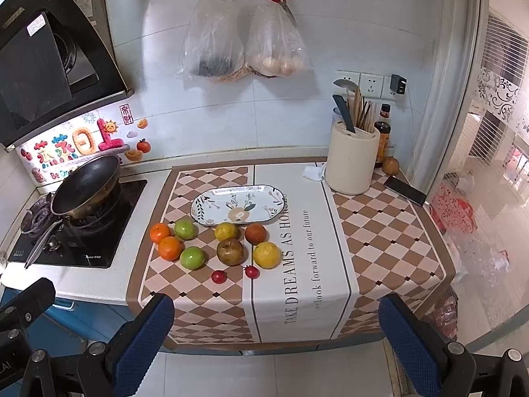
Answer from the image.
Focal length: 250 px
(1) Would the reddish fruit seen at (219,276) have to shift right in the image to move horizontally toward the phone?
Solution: Yes.
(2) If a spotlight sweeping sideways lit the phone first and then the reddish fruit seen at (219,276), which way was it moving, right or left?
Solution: Left.
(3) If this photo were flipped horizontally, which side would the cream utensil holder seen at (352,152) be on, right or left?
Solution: Left.
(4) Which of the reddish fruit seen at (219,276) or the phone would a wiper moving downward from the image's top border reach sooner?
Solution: The phone.
